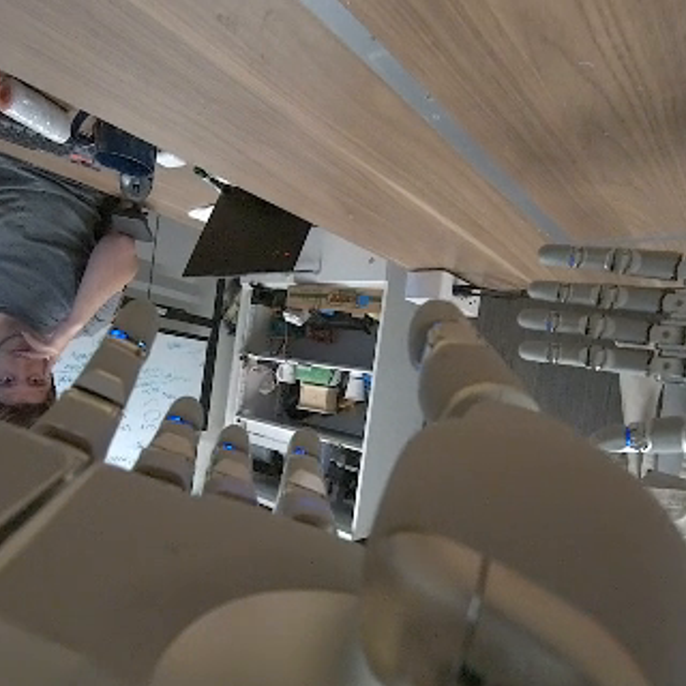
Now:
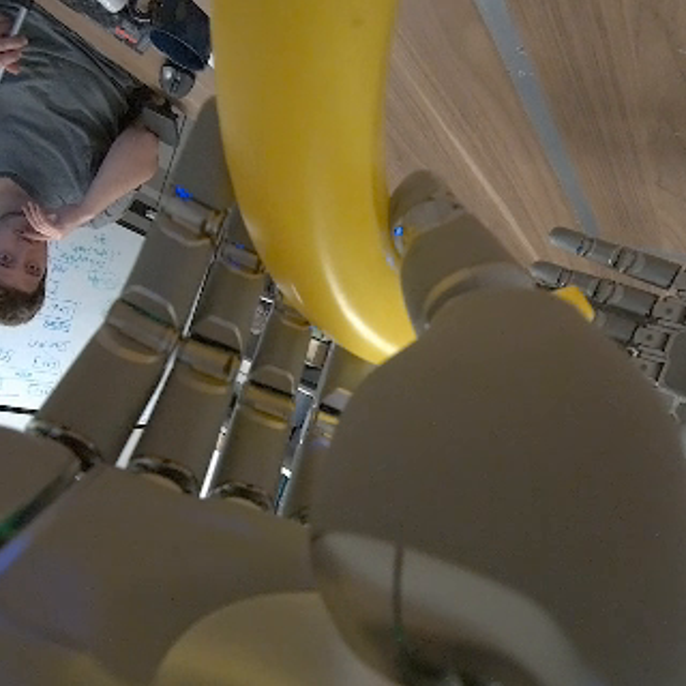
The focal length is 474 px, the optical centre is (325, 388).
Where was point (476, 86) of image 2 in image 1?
[399, 137]
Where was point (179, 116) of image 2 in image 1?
[148, 214]
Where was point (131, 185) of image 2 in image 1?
[115, 288]
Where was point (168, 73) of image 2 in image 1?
[126, 181]
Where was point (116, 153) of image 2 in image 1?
[95, 263]
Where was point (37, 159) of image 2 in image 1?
[23, 288]
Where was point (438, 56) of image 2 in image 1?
[353, 120]
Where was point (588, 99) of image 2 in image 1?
[509, 124]
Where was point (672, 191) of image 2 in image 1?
[621, 184]
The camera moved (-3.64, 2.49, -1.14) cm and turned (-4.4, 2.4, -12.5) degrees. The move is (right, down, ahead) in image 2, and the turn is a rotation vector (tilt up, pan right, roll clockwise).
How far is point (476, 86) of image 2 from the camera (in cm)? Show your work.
Same point in image 1: (399, 137)
Lens distortion: small, but non-square pixels can throw off triangulation
Depth by eye ≈ 38.5 cm
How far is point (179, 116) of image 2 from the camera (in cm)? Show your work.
Same point in image 1: (148, 214)
Lens distortion: small, but non-square pixels can throw off triangulation
Depth by eye ≈ 124.7 cm
